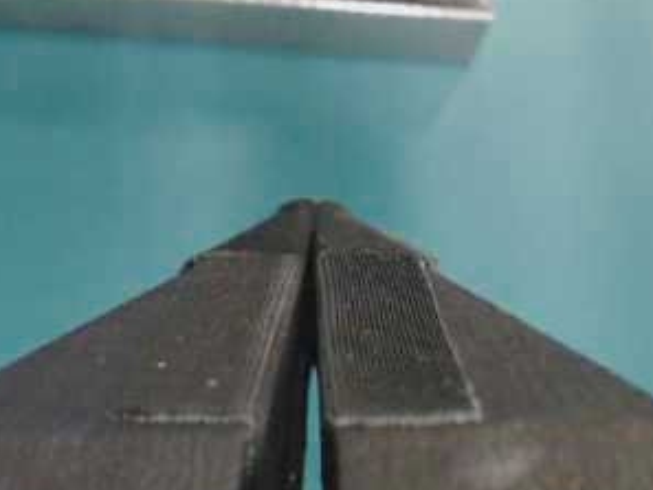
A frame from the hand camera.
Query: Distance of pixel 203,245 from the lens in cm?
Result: roughly 28.5 cm
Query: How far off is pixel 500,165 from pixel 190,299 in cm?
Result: roughly 18.5 cm
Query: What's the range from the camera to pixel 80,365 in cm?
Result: roughly 9.9 cm
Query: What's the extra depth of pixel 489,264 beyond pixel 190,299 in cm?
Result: roughly 17.1 cm
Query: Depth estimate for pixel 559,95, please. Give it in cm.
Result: roughly 29.8 cm
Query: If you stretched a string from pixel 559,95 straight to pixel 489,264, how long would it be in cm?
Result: roughly 4.1 cm
